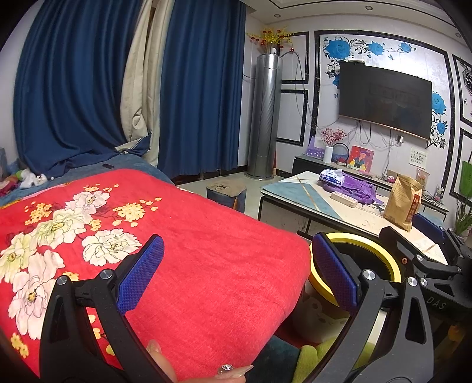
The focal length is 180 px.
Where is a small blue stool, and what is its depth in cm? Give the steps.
Pixel: (228, 193)
Endpoints: (210, 184), (245, 198)
Size in the image = √((245 − 210)² + (198 − 184)²) = 38 px
Physical size ≈ 31.7 cm
Distance from the camera = focal length × physical size / size in the image = 180 × 31.7 / 38 = 150.2 cm
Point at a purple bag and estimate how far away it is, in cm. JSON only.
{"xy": [362, 192], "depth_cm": 92.9}
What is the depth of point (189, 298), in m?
0.190
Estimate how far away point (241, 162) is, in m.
2.696
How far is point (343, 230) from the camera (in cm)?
70.3
